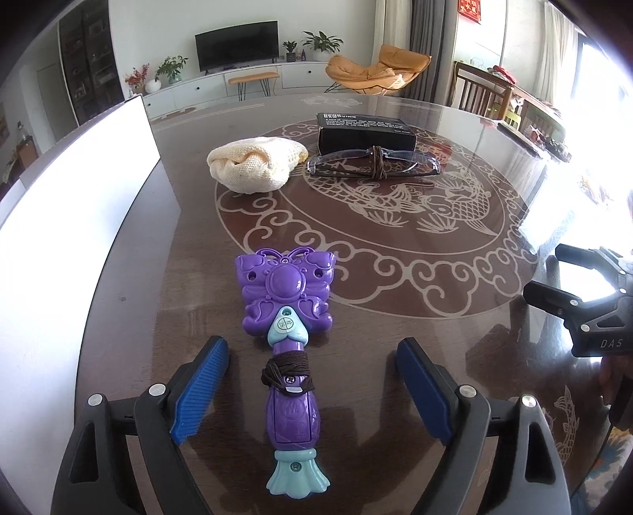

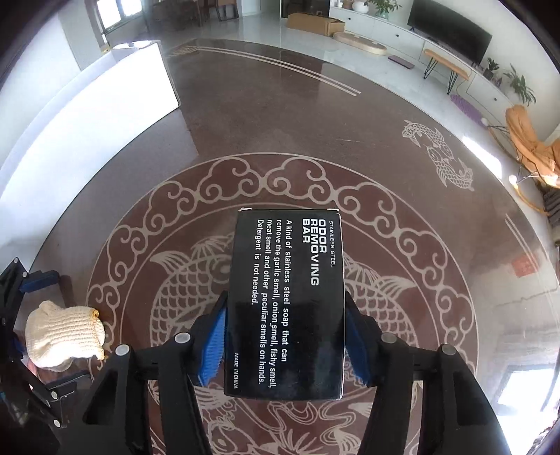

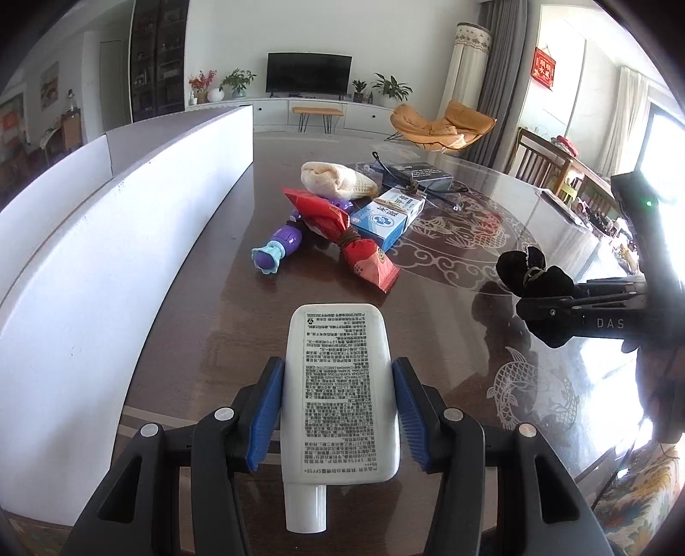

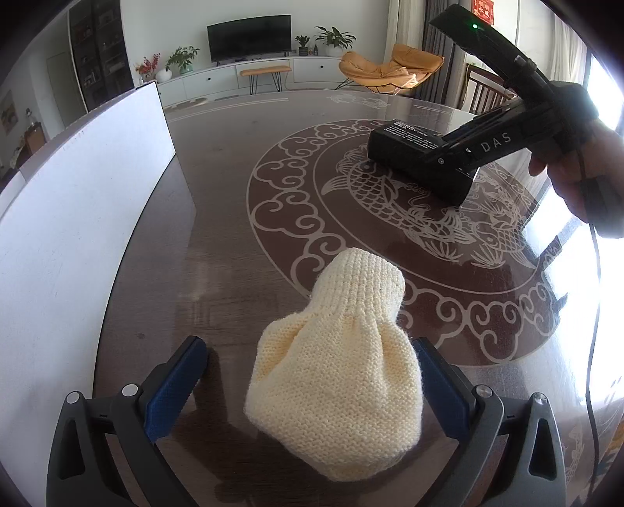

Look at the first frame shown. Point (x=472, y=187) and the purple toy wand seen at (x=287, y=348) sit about 26.0cm from each other.
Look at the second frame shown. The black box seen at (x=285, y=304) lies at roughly 10.0cm from the camera.
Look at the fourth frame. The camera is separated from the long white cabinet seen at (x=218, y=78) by 182.1cm.
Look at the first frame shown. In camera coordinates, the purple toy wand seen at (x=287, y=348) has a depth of 10.1cm.
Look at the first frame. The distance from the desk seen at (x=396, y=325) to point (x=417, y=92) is 283.7cm.
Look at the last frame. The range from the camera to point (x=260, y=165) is 21.0cm.
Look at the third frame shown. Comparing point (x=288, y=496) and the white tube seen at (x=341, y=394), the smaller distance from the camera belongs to point (x=288, y=496).
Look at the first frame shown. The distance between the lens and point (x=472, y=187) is 21.7cm.
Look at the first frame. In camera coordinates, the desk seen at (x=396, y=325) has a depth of 12.8cm.
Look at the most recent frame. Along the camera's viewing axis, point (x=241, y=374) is 10.7cm out.
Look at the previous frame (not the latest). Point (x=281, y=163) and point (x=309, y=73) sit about 272.1cm from each other.
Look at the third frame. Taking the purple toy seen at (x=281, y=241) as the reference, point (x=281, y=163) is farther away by 18.2cm.
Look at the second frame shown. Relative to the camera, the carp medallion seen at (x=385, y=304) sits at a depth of 13.1cm.
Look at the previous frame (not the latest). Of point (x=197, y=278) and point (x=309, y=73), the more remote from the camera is point (x=309, y=73).
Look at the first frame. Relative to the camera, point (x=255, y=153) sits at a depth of 15.1cm.
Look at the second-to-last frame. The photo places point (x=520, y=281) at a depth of 20.6cm.
